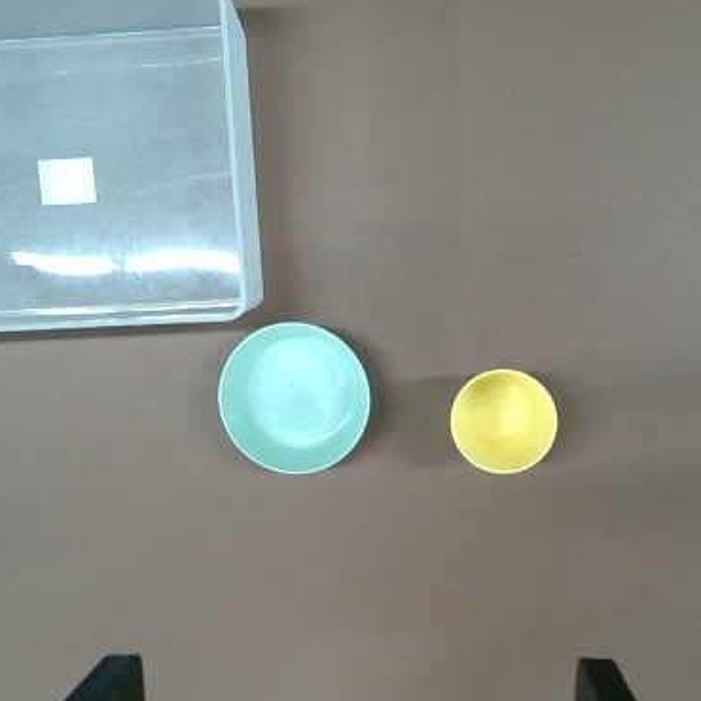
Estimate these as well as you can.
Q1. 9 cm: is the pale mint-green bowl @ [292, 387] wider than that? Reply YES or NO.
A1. YES

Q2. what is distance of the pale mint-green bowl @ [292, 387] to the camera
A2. about 61.5 cm

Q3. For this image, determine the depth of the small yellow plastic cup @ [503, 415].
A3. about 59.6 cm

